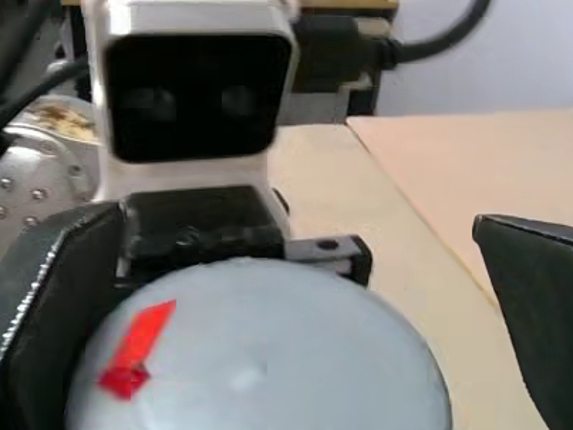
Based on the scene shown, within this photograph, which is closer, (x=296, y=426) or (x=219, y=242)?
(x=296, y=426)

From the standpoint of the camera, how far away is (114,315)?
3.30 inches

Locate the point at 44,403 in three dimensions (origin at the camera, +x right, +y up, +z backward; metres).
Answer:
(-0.028, -0.022, -0.064)

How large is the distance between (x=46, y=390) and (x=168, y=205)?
7.8 centimetres

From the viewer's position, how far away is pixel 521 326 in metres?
0.09

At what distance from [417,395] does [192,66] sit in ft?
0.27

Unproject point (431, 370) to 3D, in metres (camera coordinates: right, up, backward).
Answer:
(0.022, -0.023, -0.086)

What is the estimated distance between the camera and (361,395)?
77mm

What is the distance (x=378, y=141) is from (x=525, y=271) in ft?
1.93

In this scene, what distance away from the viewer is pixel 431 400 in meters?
0.08

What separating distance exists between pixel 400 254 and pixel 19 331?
1.460ft

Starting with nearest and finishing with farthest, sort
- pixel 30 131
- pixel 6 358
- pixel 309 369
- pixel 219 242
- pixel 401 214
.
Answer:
1. pixel 6 358
2. pixel 309 369
3. pixel 219 242
4. pixel 30 131
5. pixel 401 214

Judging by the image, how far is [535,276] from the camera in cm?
8.6

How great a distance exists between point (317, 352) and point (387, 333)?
0.01 metres

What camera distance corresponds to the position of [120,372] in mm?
75

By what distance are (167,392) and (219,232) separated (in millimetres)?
63

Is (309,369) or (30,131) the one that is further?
(30,131)

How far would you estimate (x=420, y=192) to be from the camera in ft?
1.88

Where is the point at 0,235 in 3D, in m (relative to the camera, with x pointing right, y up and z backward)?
(-0.110, -0.008, -0.213)

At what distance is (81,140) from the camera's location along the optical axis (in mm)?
203

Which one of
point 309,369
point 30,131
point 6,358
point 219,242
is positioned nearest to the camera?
point 6,358

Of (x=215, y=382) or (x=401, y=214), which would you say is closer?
(x=215, y=382)

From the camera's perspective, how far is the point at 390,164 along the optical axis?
61.8 cm
